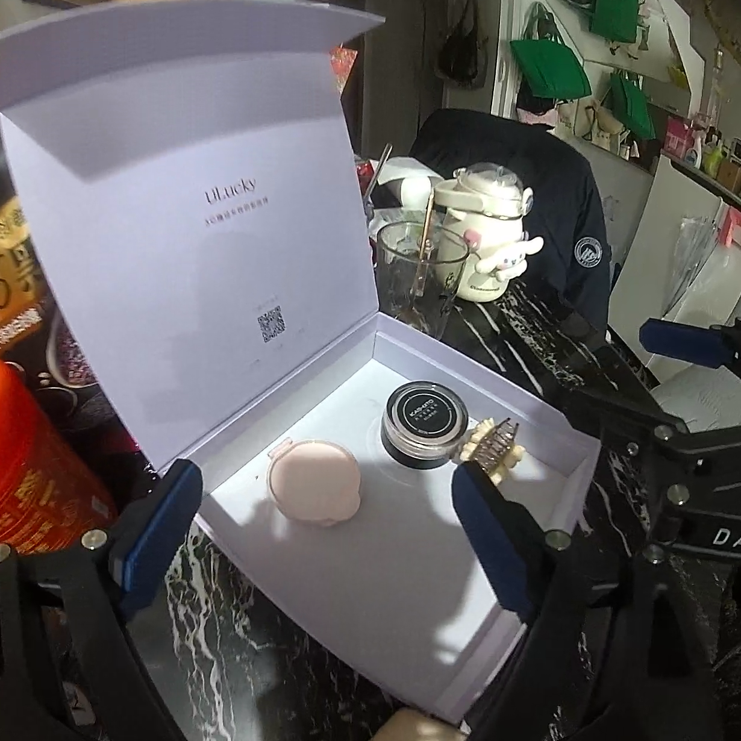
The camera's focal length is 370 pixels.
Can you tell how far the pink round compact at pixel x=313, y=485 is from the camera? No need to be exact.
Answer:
21 centimetres
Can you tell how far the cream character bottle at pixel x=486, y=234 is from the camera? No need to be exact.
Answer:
35 centimetres
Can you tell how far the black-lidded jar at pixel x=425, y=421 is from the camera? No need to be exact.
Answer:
26 centimetres
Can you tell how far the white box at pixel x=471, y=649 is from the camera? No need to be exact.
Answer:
16 centimetres
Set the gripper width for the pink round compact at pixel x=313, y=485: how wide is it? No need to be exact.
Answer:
6 centimetres
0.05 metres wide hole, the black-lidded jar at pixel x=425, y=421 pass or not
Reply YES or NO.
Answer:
NO
